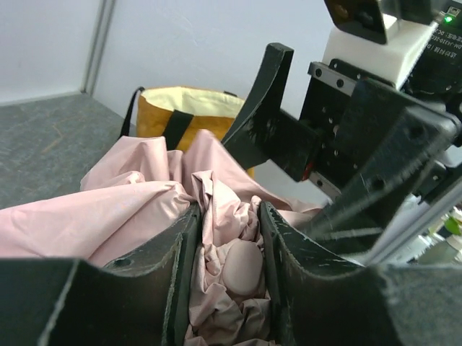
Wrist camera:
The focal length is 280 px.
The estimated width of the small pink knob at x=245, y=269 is 1.7 cm.
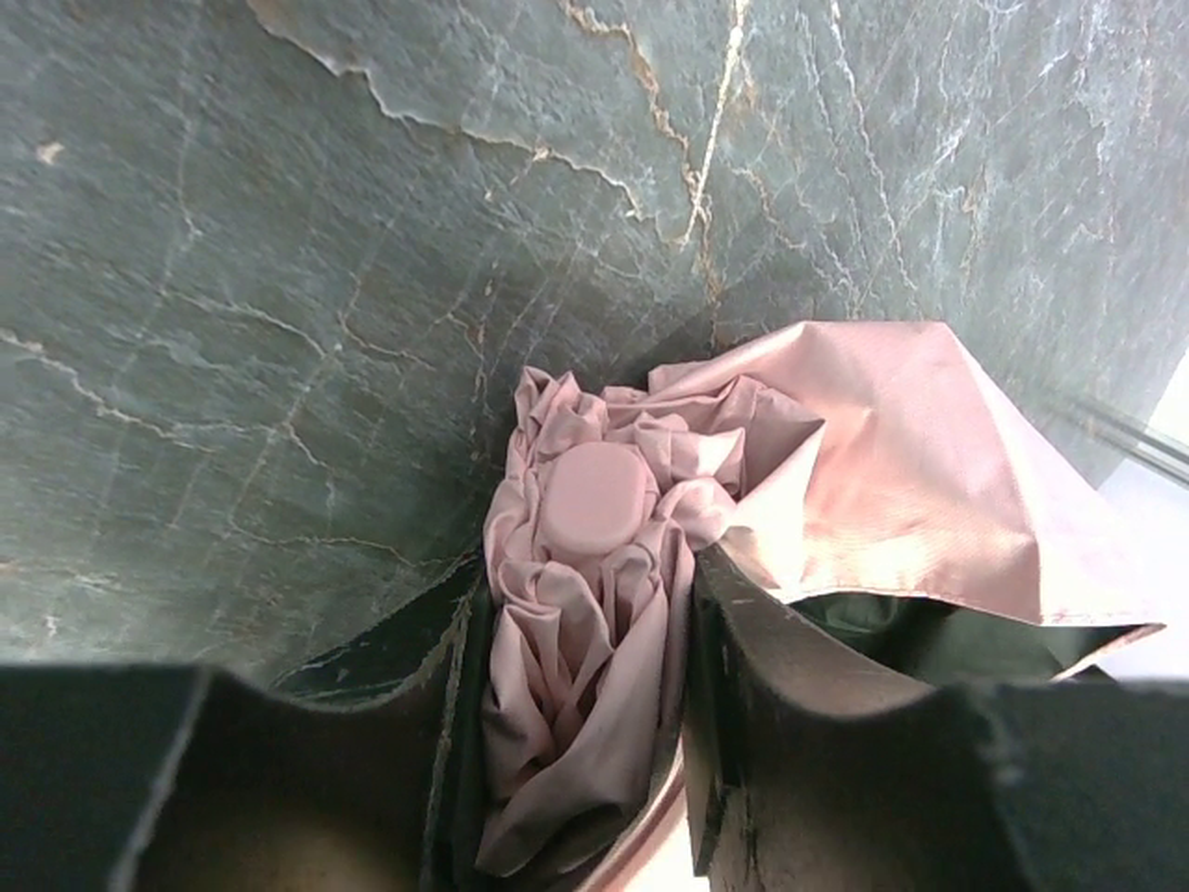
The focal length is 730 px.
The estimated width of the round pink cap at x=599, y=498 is 1.5 cm.
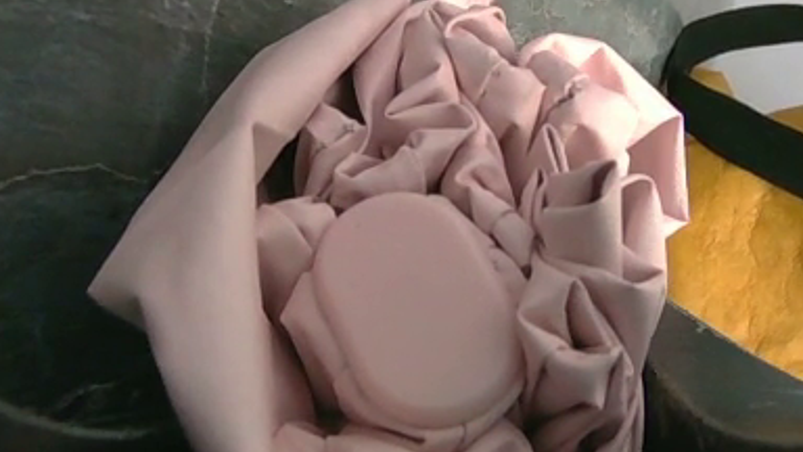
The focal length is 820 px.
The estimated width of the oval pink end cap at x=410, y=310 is 2.6 cm.
